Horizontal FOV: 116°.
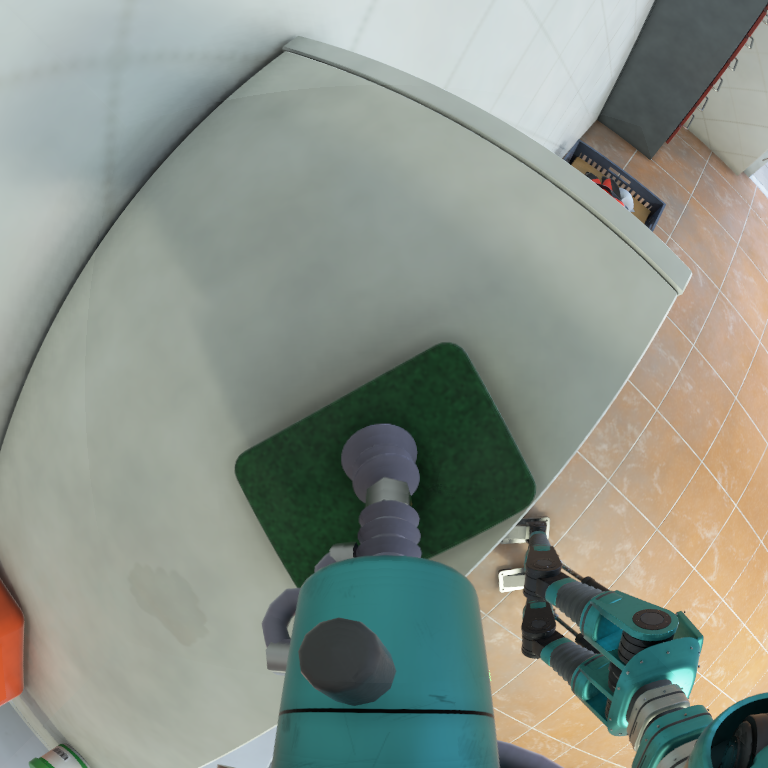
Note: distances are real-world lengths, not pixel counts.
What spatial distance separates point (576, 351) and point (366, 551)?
12.3 centimetres

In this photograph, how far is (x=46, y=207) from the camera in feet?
0.472

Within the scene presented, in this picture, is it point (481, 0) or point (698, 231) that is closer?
point (481, 0)

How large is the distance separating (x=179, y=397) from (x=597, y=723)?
2242mm

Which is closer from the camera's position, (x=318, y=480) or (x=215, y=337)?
(x=318, y=480)

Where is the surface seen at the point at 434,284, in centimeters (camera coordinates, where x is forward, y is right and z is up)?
(16.0, 2.2, 4.3)

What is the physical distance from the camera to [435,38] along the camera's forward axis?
28.6cm

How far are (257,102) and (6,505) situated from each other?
0.354 metres

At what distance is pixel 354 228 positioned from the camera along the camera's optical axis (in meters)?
0.166

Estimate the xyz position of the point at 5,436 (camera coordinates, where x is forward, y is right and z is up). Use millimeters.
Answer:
(191, -297, -41)

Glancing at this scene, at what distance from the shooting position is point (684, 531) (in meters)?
1.176

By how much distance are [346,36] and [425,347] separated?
0.280 meters

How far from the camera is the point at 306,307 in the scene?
166mm

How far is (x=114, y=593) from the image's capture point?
0.169m

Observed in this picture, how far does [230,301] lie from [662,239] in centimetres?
180.5

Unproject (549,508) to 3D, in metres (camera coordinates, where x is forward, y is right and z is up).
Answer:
(1.266, 0.612, -0.460)

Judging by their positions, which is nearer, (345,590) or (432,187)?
(345,590)

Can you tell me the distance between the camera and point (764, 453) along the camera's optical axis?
113.7 centimetres

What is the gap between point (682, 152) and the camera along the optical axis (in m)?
1.280

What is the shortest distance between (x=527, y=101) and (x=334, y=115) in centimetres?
69.3

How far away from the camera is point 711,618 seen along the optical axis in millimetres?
1102

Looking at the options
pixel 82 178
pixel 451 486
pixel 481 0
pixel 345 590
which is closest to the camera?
pixel 345 590

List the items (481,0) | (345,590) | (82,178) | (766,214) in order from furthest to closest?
1. (766,214)
2. (481,0)
3. (82,178)
4. (345,590)
